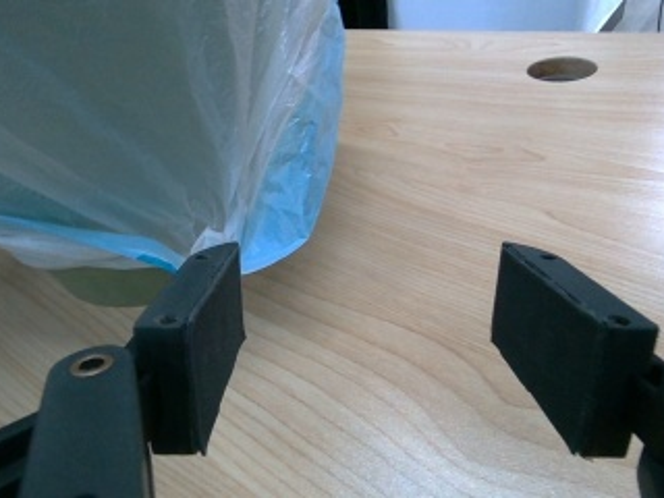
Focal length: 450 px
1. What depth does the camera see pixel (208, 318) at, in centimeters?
7.9 cm
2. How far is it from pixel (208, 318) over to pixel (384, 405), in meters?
0.107 m
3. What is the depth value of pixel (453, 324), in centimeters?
18.8 cm
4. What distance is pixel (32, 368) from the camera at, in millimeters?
212 mm
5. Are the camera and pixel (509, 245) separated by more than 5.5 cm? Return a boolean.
true
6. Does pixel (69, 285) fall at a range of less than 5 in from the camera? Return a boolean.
false
